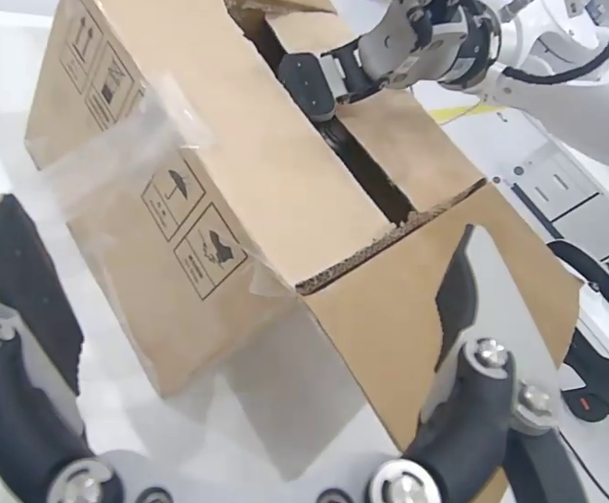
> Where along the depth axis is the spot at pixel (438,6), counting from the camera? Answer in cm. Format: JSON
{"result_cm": 27.8}
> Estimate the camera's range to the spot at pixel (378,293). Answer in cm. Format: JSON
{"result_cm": 22.9}
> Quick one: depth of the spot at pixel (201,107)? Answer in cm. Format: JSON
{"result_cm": 21.6}
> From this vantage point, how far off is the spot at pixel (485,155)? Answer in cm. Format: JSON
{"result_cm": 319.6}
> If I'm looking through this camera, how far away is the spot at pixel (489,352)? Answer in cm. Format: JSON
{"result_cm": 8.9}
